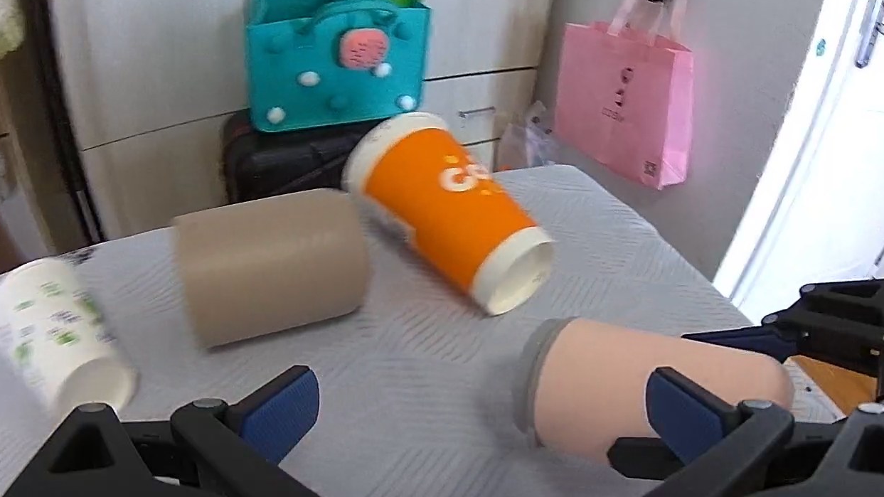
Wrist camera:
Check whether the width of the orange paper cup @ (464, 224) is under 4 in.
yes
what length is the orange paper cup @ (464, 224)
6.0 in
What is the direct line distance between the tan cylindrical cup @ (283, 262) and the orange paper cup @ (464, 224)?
4.3 in
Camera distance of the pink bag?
37.3 in
